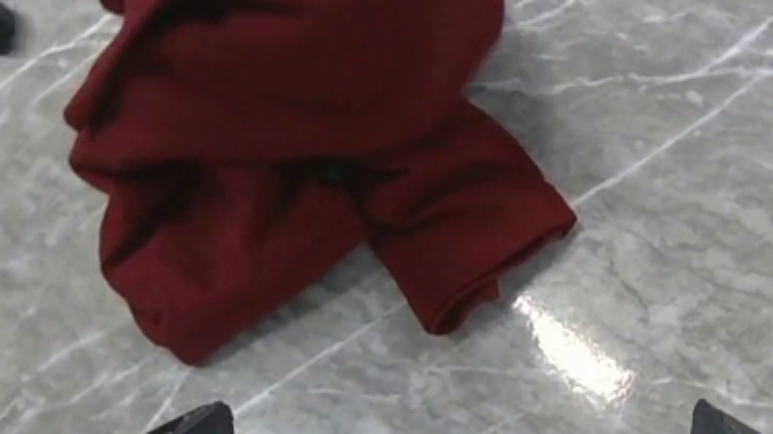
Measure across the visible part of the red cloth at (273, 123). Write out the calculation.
Real size ≈ 19.9 cm
Edges: (90, 183), (483, 56)
Apparent size = √((483 − 90)² + (183 − 56)²) = 413 px
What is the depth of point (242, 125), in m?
0.349
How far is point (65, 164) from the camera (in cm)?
47.1
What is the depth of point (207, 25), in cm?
33.1
